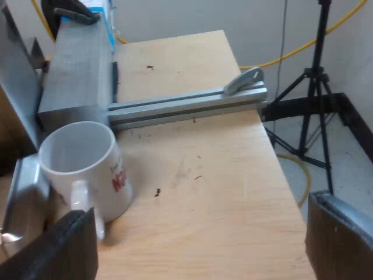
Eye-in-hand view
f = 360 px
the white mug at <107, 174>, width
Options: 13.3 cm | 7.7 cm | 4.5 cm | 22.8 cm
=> 7.7 cm
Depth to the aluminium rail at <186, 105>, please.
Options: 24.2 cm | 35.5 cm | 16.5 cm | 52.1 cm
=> 52.1 cm
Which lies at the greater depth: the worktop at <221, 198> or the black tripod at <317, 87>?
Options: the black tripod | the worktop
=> the black tripod
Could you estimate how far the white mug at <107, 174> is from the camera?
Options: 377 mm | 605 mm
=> 377 mm
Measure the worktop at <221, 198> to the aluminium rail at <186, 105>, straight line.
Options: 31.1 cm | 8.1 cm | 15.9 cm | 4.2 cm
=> 15.9 cm
